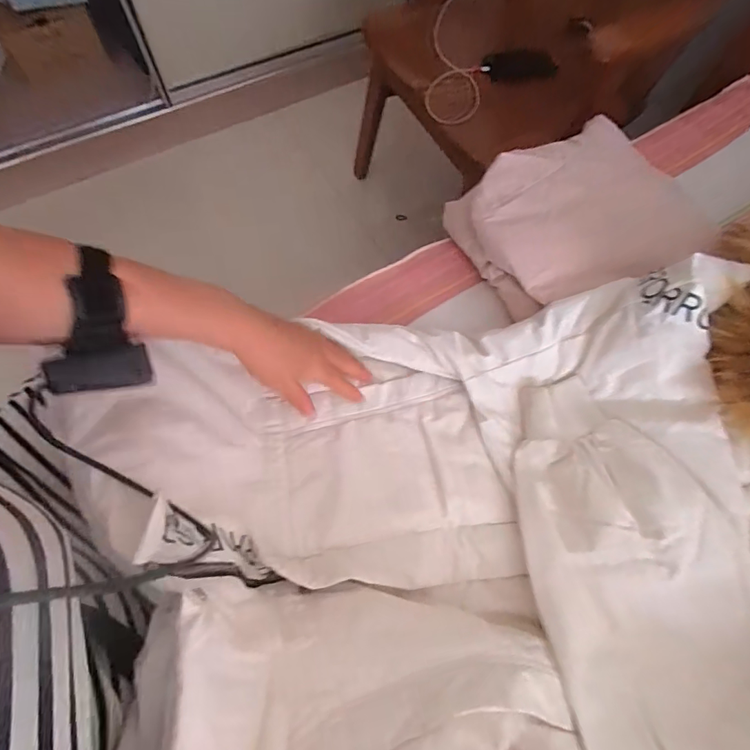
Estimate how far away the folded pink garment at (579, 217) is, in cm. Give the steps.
Edge pixels: (468, 258), (673, 179)
True size ≈ 29.1 cm
Size in the image = √((673 - 468)² + (258 - 179)²) = 220 px
Focal length ≈ 430 px
Distance from the camera = focal length × true size / size in the image = 430 × 29.1 / 220 = 56.9 cm
